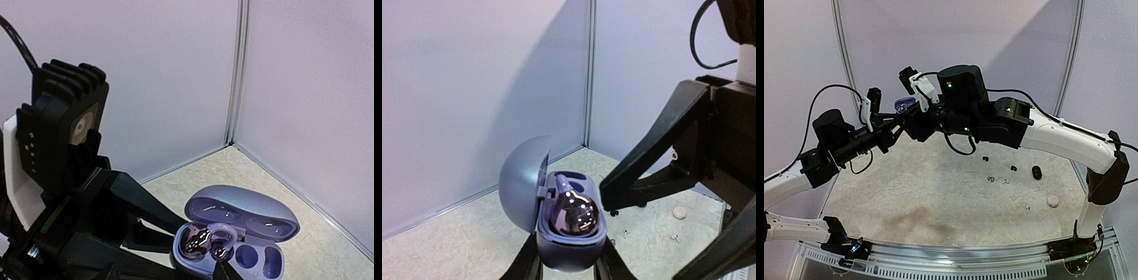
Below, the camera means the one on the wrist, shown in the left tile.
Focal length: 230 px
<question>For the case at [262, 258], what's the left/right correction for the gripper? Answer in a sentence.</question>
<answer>My estimate is 4.6 cm to the right.</answer>
